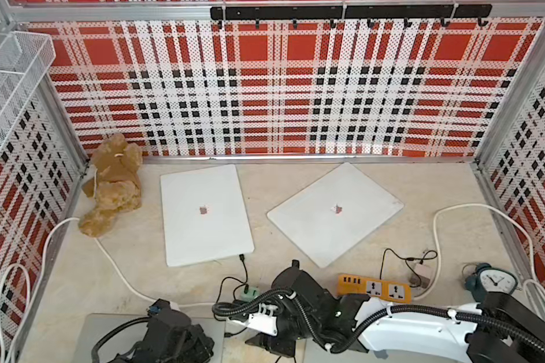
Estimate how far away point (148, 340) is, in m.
0.66
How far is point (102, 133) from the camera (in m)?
1.21
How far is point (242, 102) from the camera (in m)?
1.14
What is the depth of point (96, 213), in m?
1.02
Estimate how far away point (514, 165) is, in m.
1.13
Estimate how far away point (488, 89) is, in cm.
110.7
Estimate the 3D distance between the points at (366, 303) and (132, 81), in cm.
80.6
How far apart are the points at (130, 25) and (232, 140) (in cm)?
43.0
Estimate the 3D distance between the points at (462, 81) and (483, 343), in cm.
82.0
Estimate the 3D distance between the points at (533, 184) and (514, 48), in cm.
33.5
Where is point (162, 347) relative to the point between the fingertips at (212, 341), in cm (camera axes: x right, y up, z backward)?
-5.1, 6.2, 21.2
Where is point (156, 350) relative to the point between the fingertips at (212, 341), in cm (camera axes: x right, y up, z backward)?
-5.8, 5.8, 21.3
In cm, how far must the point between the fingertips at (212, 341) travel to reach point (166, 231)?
32.5
